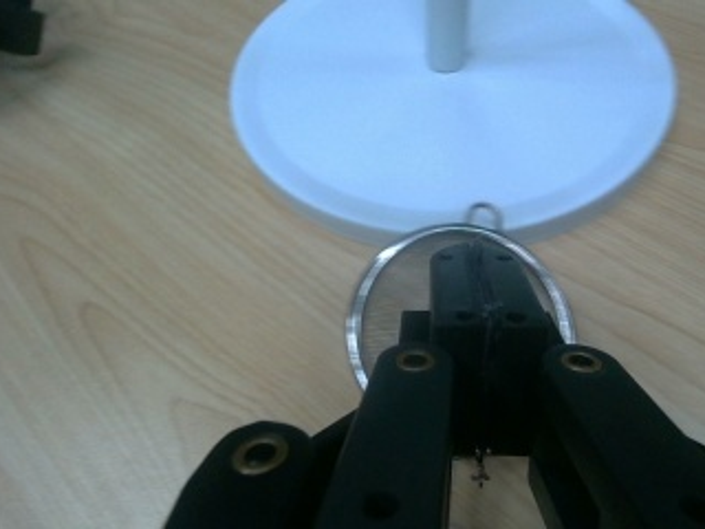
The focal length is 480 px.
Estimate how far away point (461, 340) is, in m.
0.081
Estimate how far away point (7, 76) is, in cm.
26.0
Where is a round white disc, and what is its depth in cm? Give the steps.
Pixel: (452, 109)
Endpoints: (232, 120), (670, 120)
Size in pixels = 670 - 232 = 438 px
Physical size ≈ 19.1 cm
Distance = focal length * physical size / size in pixels = 480 * 19.1 / 438 = 20.9 cm
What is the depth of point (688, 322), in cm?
16.6
